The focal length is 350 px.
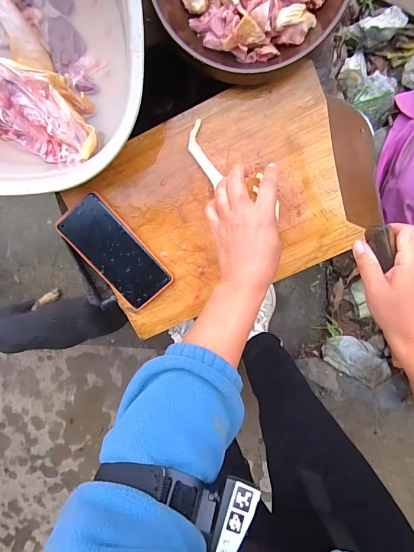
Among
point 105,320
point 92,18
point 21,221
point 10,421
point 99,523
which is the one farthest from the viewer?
point 10,421

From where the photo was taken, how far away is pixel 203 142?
453mm

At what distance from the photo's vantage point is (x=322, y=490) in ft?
1.428

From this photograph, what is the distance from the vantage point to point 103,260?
481mm

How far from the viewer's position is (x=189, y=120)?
1.467ft

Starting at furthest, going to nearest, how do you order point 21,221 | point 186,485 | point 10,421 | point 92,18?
point 10,421 → point 21,221 → point 92,18 → point 186,485

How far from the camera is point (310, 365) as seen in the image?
45.10 inches

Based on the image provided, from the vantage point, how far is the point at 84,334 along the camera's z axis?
2.870ft

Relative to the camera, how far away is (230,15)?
398mm

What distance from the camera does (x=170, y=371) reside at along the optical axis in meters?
0.307

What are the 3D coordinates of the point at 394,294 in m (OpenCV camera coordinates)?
(0.182, 0.017, 0.342)

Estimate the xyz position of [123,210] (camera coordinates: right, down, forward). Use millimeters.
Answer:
(-112, -88, 476)

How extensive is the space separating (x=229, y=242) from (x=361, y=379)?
3.056 feet

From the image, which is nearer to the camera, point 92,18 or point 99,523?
point 99,523

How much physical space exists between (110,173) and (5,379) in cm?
103.0

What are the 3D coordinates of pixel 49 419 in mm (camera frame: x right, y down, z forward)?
(-548, 498, 1226)

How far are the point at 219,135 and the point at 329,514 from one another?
469 mm

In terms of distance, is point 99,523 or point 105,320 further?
point 105,320

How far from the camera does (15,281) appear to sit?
111.1cm

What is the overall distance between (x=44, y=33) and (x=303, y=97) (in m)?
0.329

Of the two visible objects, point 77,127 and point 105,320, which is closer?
point 77,127

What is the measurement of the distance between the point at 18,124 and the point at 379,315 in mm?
487

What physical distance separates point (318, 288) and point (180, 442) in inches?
35.97
